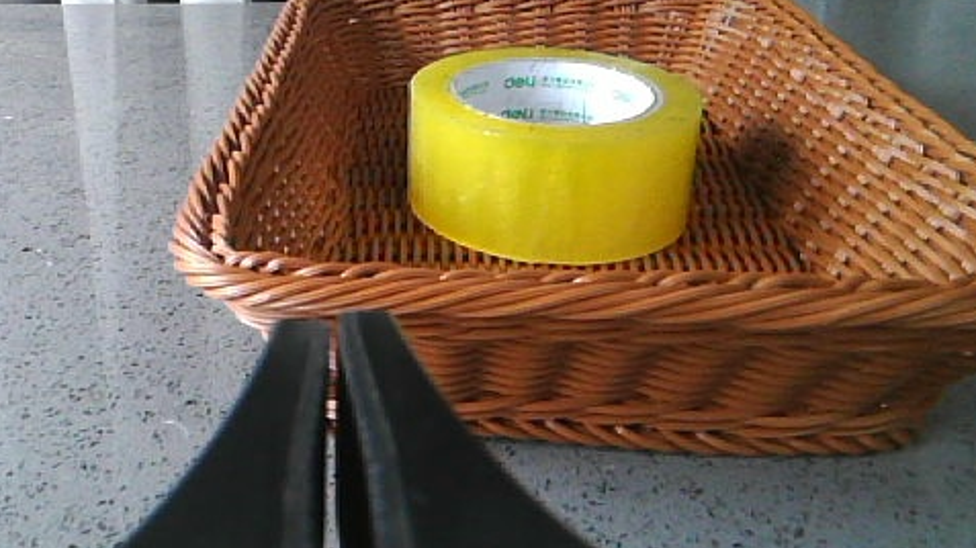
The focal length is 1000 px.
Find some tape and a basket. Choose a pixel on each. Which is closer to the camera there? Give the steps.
Tape: at (553, 156), depth ≈ 34.6 cm
Basket: at (831, 285), depth ≈ 24.0 cm
Comparison: 24.0 < 34.6
Answer: basket
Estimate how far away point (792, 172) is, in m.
0.40
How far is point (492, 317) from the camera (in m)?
0.24
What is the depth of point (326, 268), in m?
0.26
